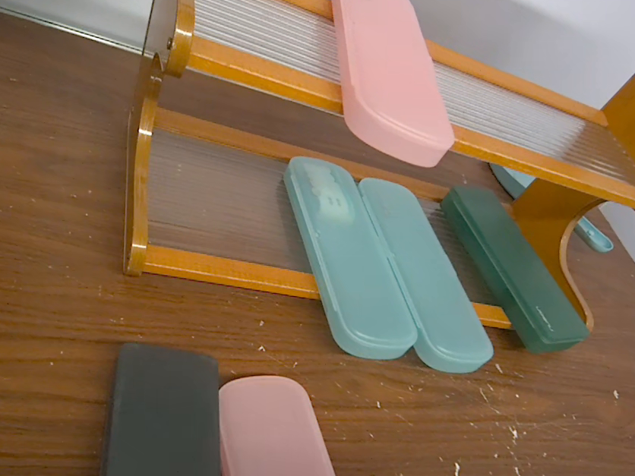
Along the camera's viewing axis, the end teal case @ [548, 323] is 49.4 cm out.
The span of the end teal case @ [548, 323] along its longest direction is 19.4 cm.
